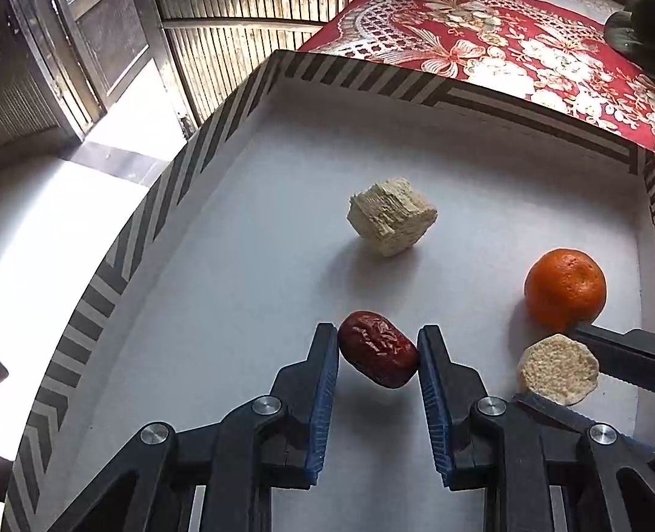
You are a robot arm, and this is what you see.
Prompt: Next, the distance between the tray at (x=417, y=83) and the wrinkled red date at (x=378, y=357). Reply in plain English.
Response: Taking depth into account, the tray at (x=417, y=83) and the wrinkled red date at (x=378, y=357) are 6in apart.

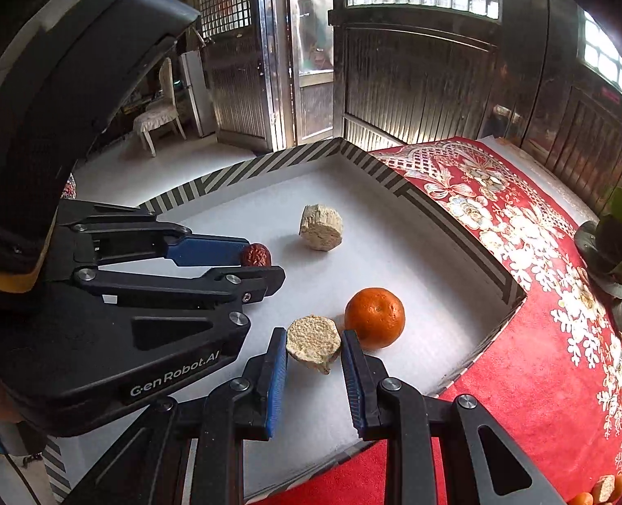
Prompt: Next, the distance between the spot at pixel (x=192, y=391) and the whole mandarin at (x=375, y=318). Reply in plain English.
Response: Taking depth into account, the spot at pixel (x=192, y=391) and the whole mandarin at (x=375, y=318) are 4in apart.

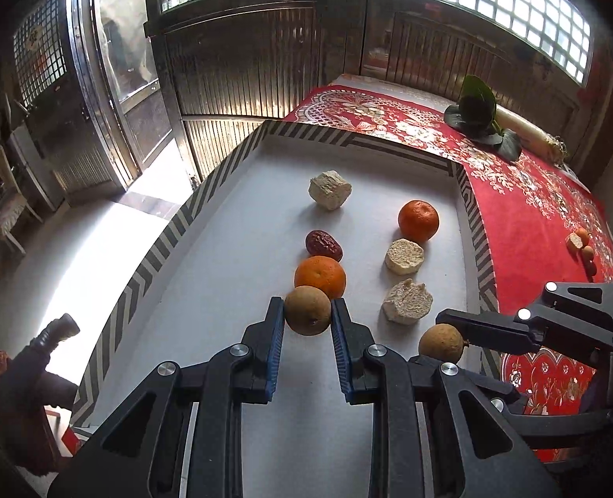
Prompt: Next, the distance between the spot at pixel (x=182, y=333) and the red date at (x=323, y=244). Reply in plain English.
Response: Taking depth into account, the spot at pixel (x=182, y=333) and the red date at (x=323, y=244) are 4in apart.

